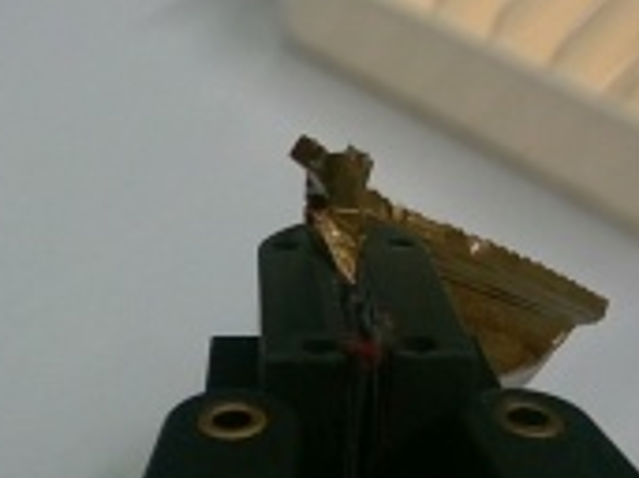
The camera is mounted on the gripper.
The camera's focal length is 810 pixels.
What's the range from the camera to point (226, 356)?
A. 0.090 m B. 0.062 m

A

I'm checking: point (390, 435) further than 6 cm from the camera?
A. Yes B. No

A

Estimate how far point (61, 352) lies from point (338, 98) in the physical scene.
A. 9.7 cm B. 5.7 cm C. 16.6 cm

C

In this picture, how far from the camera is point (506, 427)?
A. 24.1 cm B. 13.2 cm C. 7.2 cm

C

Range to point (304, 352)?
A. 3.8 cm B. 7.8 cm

B

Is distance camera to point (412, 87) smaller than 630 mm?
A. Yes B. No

A

